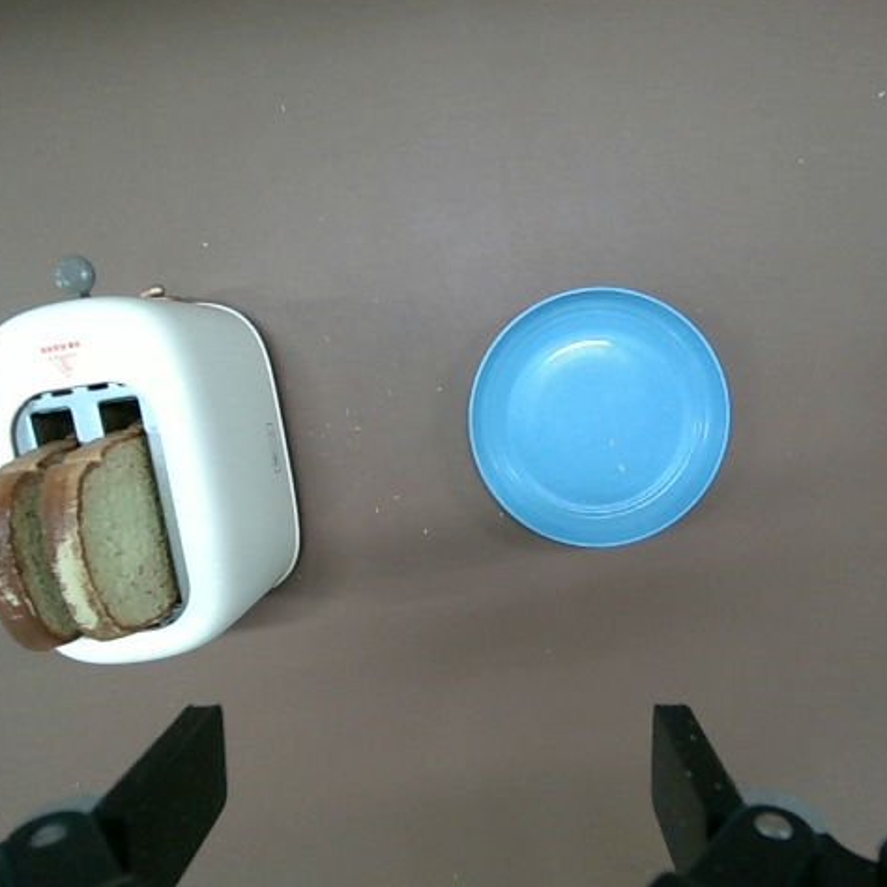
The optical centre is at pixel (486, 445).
camera frame (x forward, y right, z down): where is the slice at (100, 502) relative to the fingertip point, in millimeters?
(223, -197, -32)
what's the x/y/z offset of the toaster from the fingertips in millimeters? camera axes: x forward, y right, z down
(256, -225, -108)
Where in 3D space is the bread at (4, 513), relative to the camera? Use the camera axes x forward, y right, z down and give the answer in millimeters.
(365, -245, 34)
